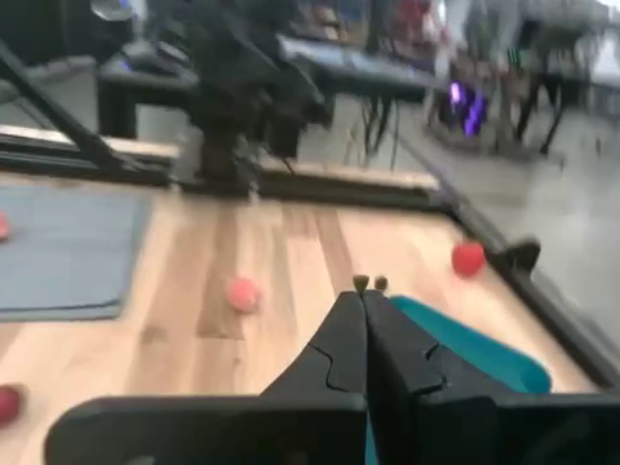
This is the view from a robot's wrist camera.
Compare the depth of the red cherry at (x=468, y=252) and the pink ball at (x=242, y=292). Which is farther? The red cherry
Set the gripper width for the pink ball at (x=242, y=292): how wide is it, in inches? 1.2 inches
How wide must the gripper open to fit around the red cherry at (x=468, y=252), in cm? 4.0 centimeters
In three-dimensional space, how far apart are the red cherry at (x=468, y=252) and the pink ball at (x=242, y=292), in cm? 28.8 centimeters
